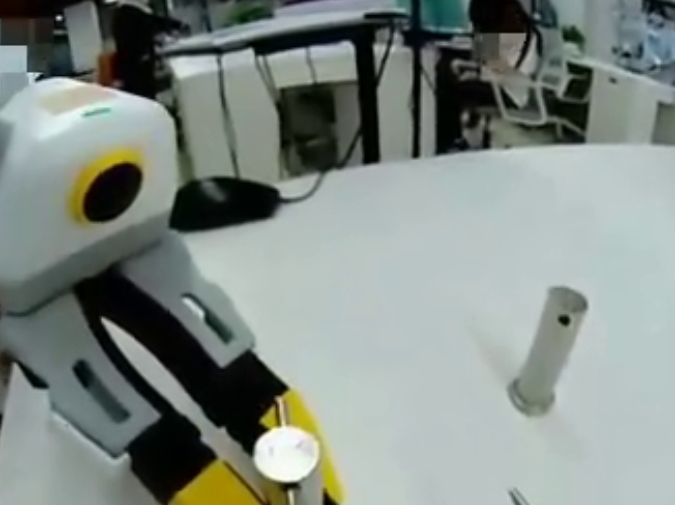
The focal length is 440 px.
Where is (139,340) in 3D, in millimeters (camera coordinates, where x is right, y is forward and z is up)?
(-79, 161, -34)

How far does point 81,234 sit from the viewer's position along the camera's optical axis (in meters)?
0.107

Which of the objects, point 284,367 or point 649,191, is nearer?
point 284,367

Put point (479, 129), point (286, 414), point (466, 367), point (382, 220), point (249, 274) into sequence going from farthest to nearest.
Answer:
point (479, 129) → point (382, 220) → point (249, 274) → point (466, 367) → point (286, 414)

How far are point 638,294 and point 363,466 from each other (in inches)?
10.16

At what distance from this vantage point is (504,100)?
6.780 ft

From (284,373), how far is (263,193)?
0.708ft

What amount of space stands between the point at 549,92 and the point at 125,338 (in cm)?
360.9

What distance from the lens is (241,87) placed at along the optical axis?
1.593m

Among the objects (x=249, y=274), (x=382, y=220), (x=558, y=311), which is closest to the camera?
(x=558, y=311)

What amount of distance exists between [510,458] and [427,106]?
206.4cm

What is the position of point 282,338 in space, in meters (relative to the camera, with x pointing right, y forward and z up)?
(-0.032, 0.253, -0.050)

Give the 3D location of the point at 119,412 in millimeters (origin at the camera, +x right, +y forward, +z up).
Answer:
(-69, 119, -49)

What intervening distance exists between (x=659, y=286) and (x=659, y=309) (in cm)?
3.7

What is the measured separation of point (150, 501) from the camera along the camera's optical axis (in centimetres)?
15.8

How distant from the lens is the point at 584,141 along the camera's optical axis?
3076 millimetres

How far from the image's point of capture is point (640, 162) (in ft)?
1.931

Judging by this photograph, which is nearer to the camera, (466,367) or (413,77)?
(466,367)

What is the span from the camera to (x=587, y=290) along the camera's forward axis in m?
0.288

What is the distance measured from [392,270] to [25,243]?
0.822ft

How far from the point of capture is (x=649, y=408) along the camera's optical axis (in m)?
0.192

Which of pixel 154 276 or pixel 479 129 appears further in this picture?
pixel 479 129

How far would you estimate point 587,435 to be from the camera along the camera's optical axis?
0.601 ft
